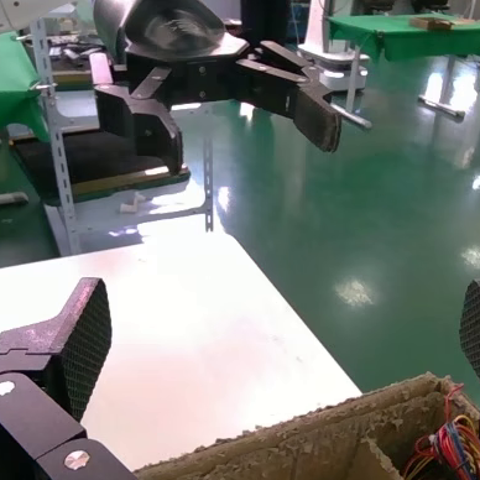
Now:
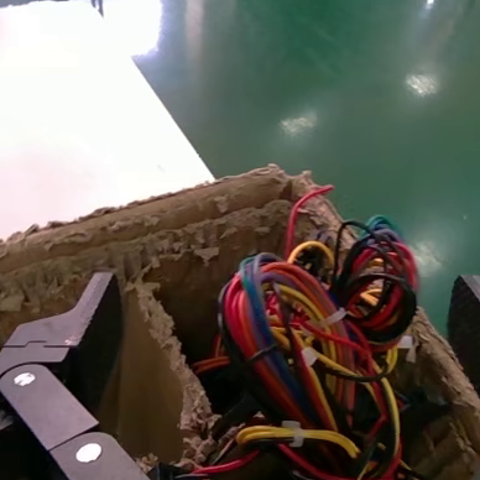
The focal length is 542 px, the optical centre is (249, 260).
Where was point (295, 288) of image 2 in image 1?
[464, 438]
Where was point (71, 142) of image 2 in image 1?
[233, 339]
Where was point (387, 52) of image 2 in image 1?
[448, 234]
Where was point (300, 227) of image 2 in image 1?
[449, 407]
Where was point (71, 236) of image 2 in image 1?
[338, 415]
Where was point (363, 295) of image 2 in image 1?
out of view
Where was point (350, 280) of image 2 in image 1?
out of view
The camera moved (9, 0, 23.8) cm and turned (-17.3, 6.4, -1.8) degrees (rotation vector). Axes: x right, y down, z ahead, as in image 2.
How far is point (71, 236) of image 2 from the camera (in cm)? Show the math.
Same point in image 1: (338, 415)
Lens distortion: small
Corrected for the turn = (338, 415) rotated by (17.3, -6.4, 1.8) degrees = (272, 248)
Shift in x = 272 - 71 = 201 px
Pixels from centre = 272 - 249 = 23 px
Depth = (focal length × move right - pixels from centre × move ahead) / shift = (542 × 9 - 23 × 23.8) / 201 = (4878 - 547.4) / 201 = 4330.6 / 201 = 21.5 cm
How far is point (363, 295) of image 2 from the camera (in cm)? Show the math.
Same point in image 1: out of view, so can't triangulate
Depth ≈ 18.8 cm
